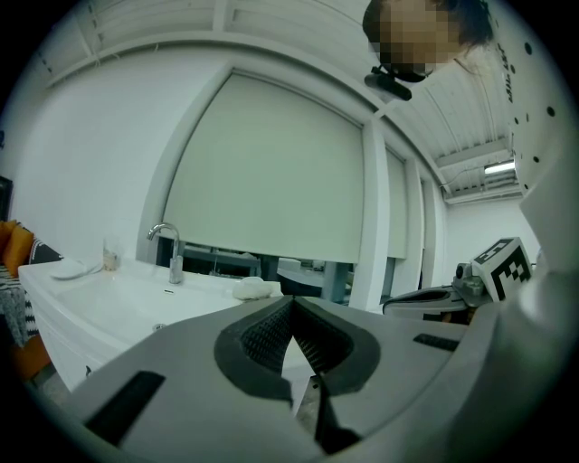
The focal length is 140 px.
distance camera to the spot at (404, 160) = 171 centimeters.
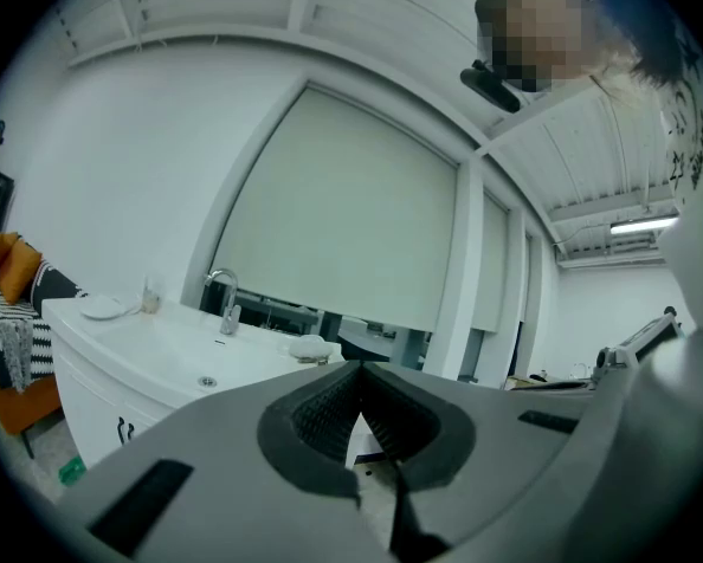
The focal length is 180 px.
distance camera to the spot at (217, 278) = 83 centimeters.
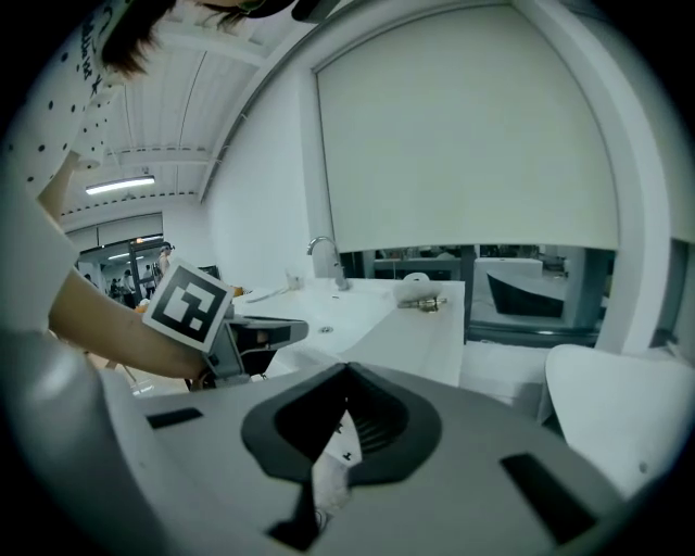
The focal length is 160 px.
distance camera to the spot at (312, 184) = 92 centimeters.
